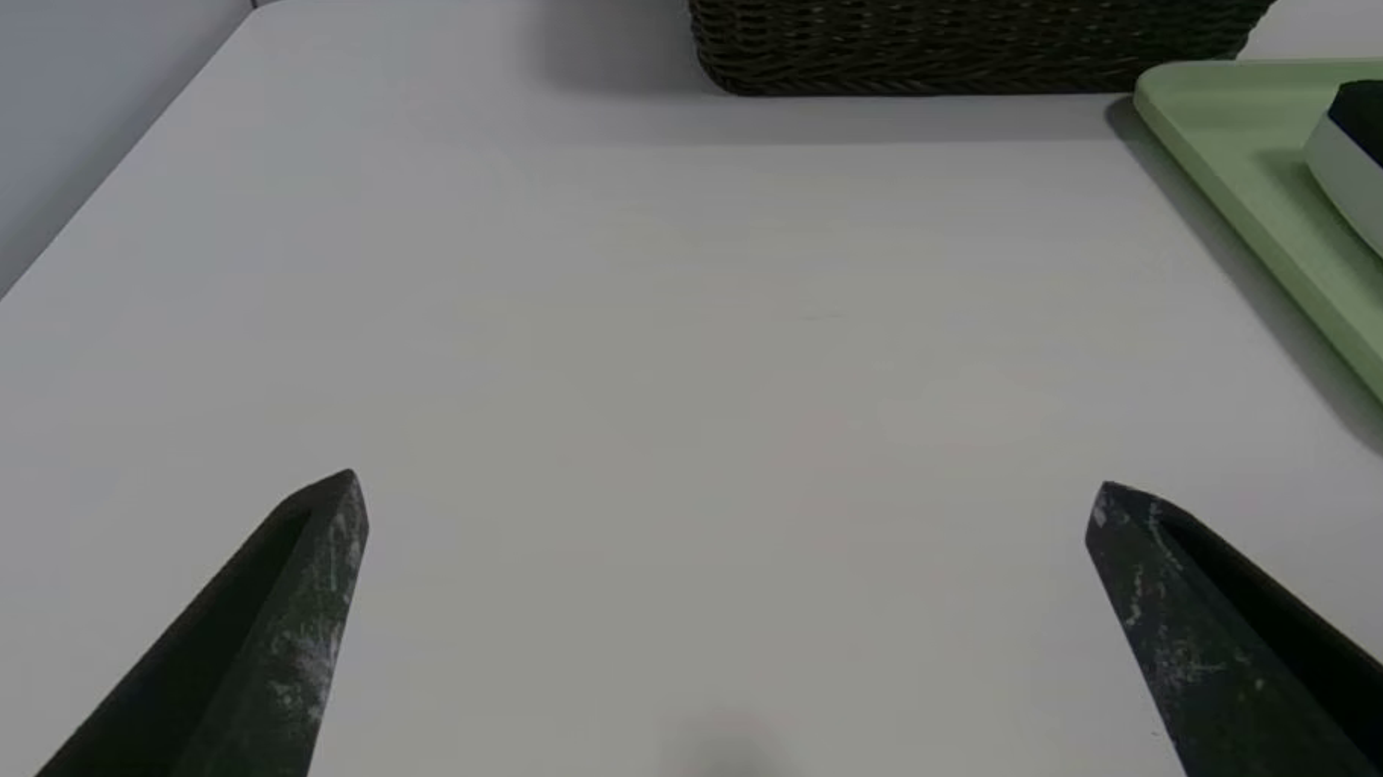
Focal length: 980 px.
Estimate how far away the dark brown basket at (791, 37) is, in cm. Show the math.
Real size ≈ 23.2 cm
Edge pixels: (696, 38), (1245, 38)
Apparent size = 1245 − 696 = 549 px
Distance = focal length × real size ÷ apparent size = 980 × 23.2 ÷ 549 = 41.4 cm
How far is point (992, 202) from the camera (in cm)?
36.0
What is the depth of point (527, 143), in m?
0.405
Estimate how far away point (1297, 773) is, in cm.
8.1
